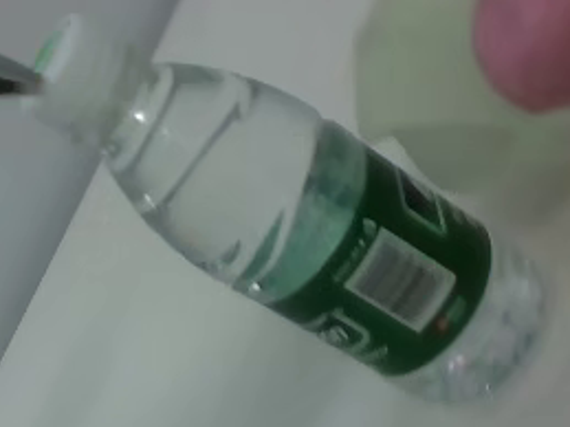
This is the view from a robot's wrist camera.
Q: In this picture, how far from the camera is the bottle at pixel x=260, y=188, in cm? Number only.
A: 38.5
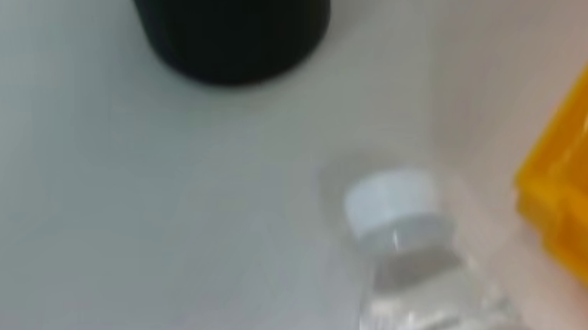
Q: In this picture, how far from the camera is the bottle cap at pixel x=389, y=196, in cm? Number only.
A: 33.6
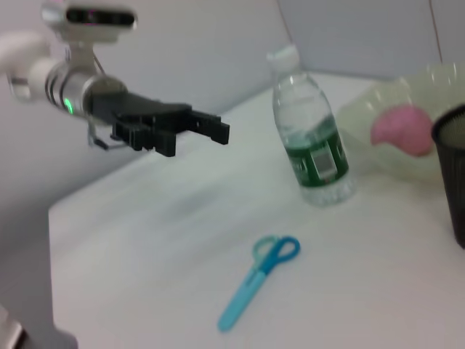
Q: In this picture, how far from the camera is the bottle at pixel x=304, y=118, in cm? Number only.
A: 44.0
